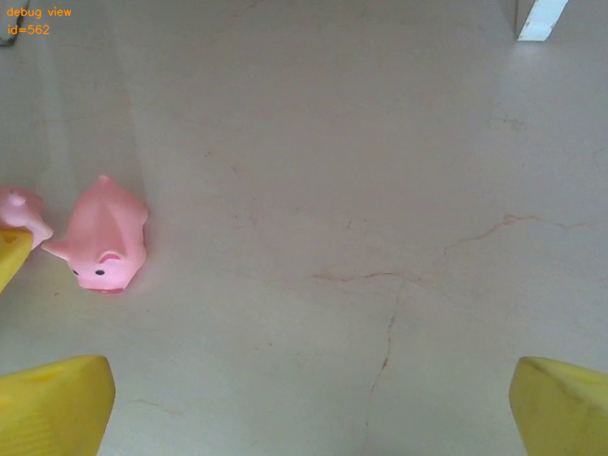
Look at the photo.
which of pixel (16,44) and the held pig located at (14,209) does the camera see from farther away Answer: Pixel (16,44).
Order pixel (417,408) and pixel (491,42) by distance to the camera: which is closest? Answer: Pixel (417,408).
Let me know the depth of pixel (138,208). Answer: 181 millimetres.
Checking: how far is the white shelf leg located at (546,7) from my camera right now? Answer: 161 millimetres.
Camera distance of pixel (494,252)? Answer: 162 millimetres.
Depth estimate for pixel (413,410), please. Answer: 153 millimetres.
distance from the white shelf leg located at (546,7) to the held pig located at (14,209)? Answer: 233 millimetres.
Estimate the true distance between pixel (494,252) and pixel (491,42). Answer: 97 millimetres.
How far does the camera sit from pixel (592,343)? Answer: 148 millimetres.
